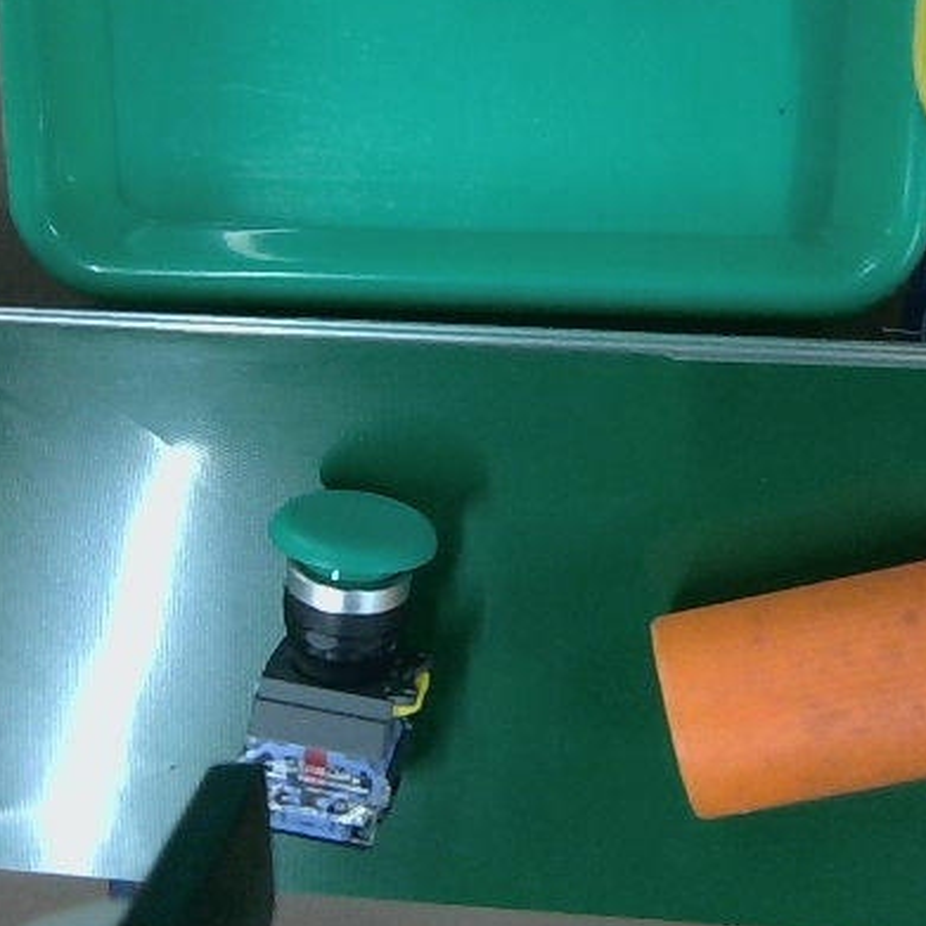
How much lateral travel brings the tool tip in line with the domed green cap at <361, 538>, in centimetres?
4.8 centimetres to the left.

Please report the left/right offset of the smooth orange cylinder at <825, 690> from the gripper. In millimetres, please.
53 millimetres to the right, roughly.

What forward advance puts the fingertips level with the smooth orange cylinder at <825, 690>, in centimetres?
The smooth orange cylinder at <825, 690>: 6.9 centimetres.

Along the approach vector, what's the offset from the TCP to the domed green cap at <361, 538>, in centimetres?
Still 9.5 centimetres.

